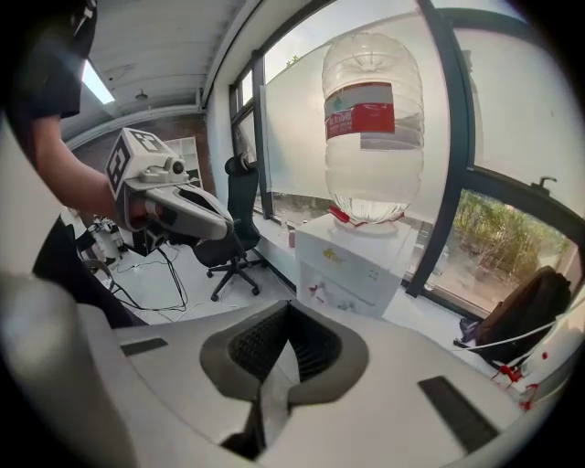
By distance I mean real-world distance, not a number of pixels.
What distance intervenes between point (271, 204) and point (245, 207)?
0.669m

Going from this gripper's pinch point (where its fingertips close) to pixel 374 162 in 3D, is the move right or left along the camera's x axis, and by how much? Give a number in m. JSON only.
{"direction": "right", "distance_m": 0.161}

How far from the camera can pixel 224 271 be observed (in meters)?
1.428

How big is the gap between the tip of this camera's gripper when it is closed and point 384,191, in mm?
267

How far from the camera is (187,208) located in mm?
125

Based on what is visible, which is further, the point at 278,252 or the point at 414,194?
the point at 278,252

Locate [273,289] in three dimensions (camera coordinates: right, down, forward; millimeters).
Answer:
(-172, 543, 1228)

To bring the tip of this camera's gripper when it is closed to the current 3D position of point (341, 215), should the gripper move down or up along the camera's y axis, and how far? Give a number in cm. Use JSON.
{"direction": "up", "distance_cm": 9.3}

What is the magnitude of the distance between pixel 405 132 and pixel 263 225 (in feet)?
5.095

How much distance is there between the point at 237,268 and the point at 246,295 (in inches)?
11.19

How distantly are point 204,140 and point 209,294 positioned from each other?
3098 millimetres

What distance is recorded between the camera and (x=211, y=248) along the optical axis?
3.345 ft

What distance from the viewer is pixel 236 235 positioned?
996 millimetres

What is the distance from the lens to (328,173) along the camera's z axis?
1.105 ft

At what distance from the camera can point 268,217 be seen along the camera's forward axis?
178.6 cm

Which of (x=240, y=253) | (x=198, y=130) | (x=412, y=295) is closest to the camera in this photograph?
(x=412, y=295)

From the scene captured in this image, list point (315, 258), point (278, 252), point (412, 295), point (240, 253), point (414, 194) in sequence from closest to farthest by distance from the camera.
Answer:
point (414, 194), point (315, 258), point (412, 295), point (240, 253), point (278, 252)

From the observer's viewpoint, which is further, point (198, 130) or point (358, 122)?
point (198, 130)

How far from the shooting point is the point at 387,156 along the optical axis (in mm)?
204

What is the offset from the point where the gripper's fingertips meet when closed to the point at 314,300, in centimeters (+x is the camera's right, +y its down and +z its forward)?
(9.5, 21.5, 39.3)

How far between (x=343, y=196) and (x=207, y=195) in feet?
0.906

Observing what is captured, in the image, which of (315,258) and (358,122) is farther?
(315,258)

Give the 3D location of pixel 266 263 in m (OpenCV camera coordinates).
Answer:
(-0.288, 0.364, 1.510)

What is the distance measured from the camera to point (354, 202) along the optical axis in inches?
11.46

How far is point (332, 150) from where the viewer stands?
289 mm

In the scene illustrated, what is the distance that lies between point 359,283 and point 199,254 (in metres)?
1.118

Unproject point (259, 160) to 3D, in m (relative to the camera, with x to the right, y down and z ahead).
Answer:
(-0.390, -0.840, 1.504)
